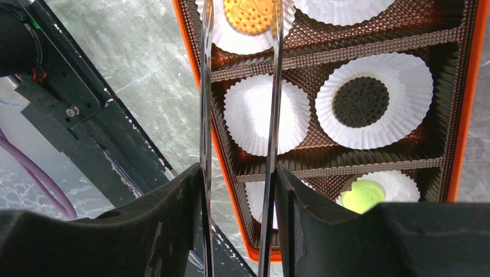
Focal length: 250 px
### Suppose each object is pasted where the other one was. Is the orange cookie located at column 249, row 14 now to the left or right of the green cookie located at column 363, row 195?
right

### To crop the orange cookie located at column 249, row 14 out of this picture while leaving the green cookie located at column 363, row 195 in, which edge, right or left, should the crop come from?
left

